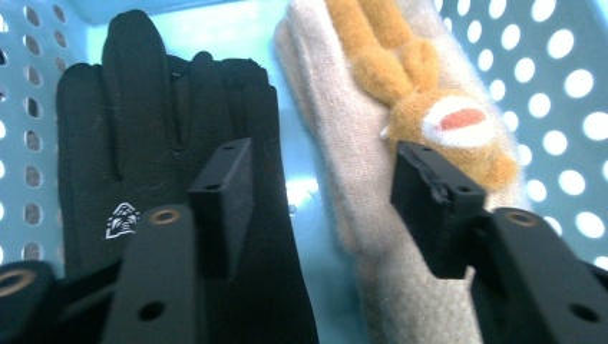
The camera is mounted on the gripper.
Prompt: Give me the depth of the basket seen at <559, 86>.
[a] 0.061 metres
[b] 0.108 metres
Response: [b] 0.108 metres

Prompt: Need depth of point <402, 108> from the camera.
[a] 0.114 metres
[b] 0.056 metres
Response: [a] 0.114 metres

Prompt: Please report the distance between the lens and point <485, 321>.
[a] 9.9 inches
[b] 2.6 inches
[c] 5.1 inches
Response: [b] 2.6 inches

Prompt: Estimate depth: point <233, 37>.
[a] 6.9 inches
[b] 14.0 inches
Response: [a] 6.9 inches

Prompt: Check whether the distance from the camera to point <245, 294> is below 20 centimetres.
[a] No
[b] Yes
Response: [b] Yes

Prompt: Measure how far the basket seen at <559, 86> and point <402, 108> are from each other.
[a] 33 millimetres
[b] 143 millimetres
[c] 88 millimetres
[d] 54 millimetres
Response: [d] 54 millimetres

